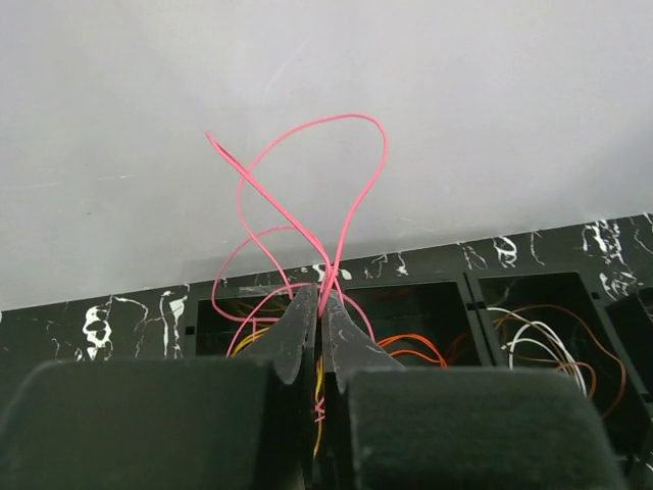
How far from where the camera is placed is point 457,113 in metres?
0.285

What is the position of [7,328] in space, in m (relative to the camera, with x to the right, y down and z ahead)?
(-0.304, 0.075, 0.374)

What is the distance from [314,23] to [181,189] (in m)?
0.151

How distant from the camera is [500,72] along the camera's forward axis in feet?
0.858

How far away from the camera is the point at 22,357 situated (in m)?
0.361

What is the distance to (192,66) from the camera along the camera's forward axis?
0.212m

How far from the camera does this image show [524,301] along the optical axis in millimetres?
409

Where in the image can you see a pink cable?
[352,199]

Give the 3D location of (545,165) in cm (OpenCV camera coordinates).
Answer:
(20.3, -7.8, 36.9)

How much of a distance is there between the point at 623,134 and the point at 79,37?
41.9 centimetres

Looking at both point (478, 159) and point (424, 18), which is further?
point (478, 159)

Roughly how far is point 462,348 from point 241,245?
221 millimetres

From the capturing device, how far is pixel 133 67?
0.671ft

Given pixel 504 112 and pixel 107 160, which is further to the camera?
pixel 504 112

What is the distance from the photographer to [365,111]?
265 millimetres

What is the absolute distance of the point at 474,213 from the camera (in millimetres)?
419

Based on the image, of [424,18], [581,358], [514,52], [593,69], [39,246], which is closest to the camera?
[424,18]

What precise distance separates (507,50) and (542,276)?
21.2 centimetres
